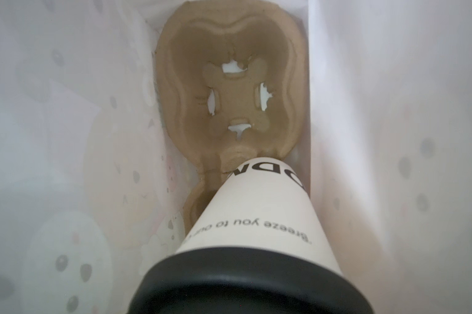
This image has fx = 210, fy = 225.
Operator: Tell me the along-axis distance from the gripper's tips to the brown cardboard carrier seen at 217,31. Give it in cm. Roughly is fine.
Robot: 12 centimeters
Operator: how do i move the hand so it points straight at the brown cardboard carrier seen at 217,31, left/right and up/down
Give it in cm. Roughly is fine.
Robot: 2 centimeters left, then 12 centimeters up
